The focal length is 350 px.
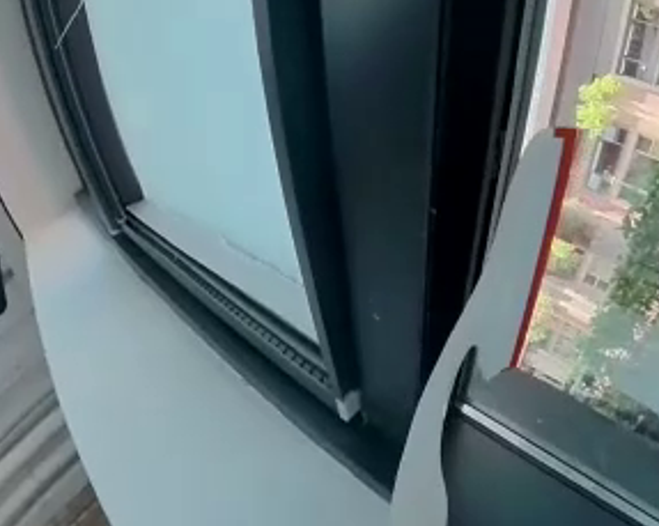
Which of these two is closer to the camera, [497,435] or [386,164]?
[386,164]

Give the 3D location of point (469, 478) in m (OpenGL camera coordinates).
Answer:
(0.130, -0.205, -0.268)

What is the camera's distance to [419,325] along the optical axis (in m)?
0.209

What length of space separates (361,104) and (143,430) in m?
0.473

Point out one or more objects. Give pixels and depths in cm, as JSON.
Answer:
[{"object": "squeegee", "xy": [430, 485], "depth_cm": 8.2}]

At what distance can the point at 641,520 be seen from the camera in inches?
6.87

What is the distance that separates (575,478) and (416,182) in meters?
0.312

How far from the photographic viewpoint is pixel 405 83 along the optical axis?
146 millimetres

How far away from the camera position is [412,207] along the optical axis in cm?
17.4

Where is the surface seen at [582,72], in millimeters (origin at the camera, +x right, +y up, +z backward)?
(130, 119, -164)

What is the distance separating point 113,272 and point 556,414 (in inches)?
35.70

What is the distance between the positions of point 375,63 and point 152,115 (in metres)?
0.471

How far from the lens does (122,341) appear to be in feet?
1.941

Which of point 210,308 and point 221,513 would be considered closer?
point 221,513

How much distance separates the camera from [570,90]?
0.173 m

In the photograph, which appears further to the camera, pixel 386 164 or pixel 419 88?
pixel 386 164

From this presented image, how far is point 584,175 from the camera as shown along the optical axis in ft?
0.607

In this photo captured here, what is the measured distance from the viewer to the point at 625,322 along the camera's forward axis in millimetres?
189
